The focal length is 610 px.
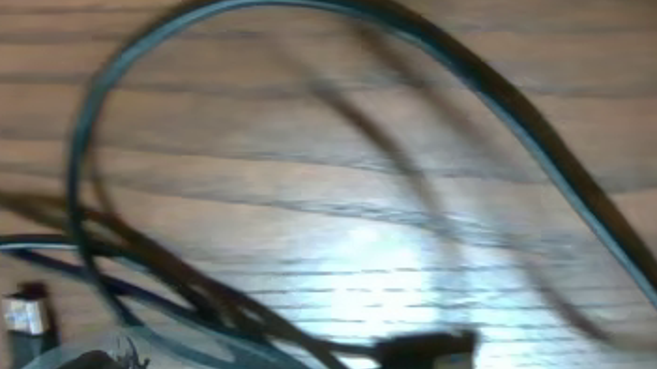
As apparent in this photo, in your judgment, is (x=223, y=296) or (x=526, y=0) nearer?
(x=526, y=0)

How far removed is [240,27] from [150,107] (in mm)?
38

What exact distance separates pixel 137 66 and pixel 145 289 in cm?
7.2

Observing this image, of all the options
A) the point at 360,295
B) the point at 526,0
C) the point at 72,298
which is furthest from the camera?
the point at 72,298

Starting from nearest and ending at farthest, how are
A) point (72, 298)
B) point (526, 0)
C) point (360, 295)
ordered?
point (526, 0)
point (360, 295)
point (72, 298)

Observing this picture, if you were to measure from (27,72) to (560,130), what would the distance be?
157 millimetres

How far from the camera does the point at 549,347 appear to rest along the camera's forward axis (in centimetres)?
17.5

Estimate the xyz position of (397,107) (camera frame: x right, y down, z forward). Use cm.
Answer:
(2.0, -2.1, 16.7)

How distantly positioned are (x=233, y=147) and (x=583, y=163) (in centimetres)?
10.0

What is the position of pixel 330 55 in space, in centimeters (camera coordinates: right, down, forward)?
(0.1, -3.5, 16.8)

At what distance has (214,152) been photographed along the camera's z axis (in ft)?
0.611

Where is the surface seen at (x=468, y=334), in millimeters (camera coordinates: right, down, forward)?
(43, 46, 181)

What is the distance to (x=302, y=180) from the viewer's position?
0.594 ft

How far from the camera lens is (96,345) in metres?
0.219

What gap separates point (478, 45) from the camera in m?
0.157

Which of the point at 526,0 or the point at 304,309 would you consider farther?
the point at 304,309

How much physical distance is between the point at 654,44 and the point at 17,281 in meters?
0.212

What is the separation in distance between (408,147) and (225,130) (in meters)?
0.054

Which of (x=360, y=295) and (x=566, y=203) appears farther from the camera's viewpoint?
(x=360, y=295)

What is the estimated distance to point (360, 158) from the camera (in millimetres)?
174

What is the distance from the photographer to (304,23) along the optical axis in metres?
0.168

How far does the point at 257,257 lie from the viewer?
7.57 inches

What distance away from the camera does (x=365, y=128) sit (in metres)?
0.171
